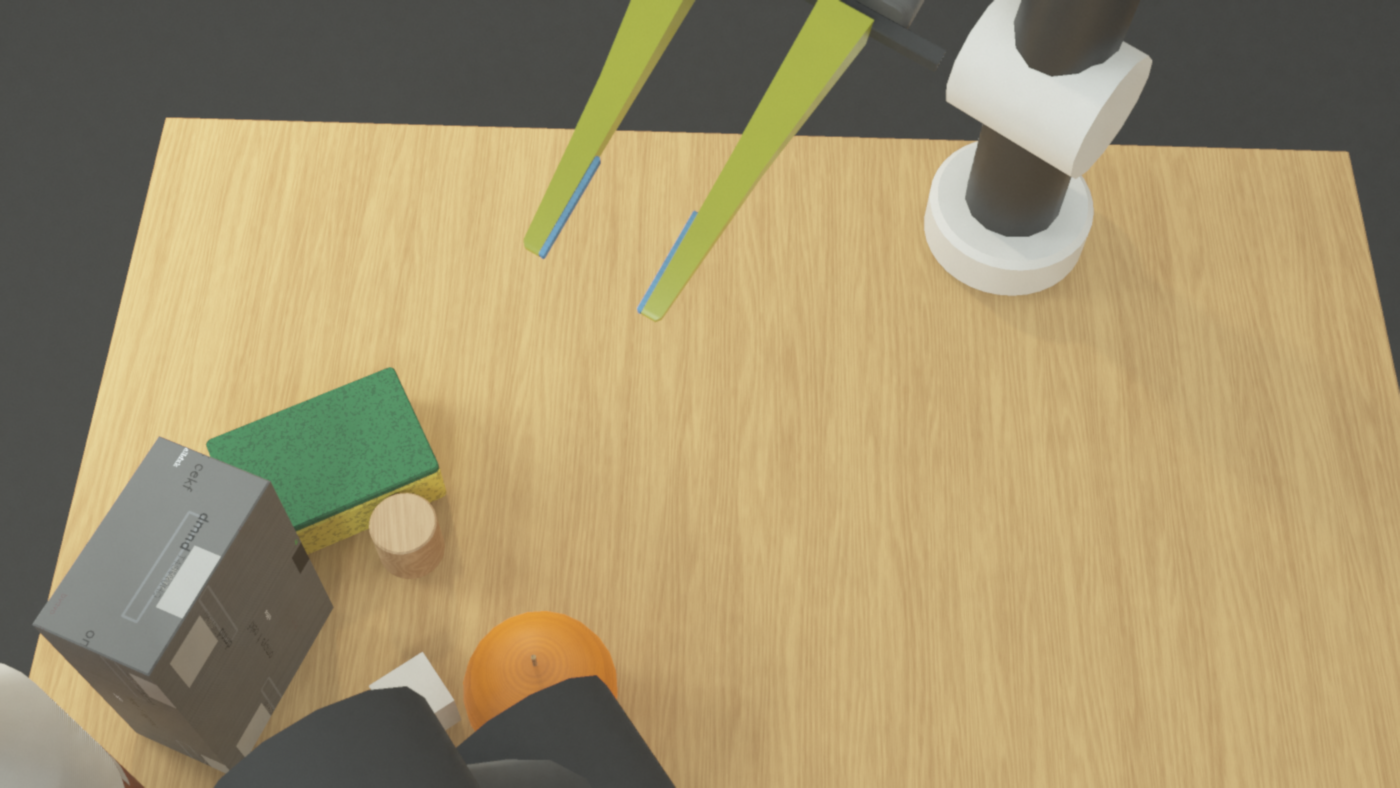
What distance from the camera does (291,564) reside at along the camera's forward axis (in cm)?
79.2

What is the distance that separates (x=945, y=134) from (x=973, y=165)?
96.5 centimetres

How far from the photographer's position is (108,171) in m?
1.84

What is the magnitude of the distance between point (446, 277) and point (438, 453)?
0.12m

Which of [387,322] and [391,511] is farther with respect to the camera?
[387,322]

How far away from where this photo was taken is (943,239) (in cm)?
95.7

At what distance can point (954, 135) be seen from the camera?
1875 mm

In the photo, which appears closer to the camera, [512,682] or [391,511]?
[512,682]

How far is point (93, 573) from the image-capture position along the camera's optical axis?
0.71 m

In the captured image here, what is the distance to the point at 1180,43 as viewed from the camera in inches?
76.66

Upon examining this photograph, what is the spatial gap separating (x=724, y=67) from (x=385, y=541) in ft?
3.89

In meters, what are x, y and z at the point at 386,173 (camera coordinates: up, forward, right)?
(0.139, 1.012, -0.197)

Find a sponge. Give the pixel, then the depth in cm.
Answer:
(337, 456), 87.2 cm

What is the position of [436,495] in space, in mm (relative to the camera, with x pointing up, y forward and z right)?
(-56, 894, -146)

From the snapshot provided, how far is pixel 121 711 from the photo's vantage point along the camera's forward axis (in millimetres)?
795

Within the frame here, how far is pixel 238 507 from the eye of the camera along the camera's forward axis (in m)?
0.73

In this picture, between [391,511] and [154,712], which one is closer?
[154,712]

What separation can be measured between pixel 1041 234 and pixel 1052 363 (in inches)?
3.01
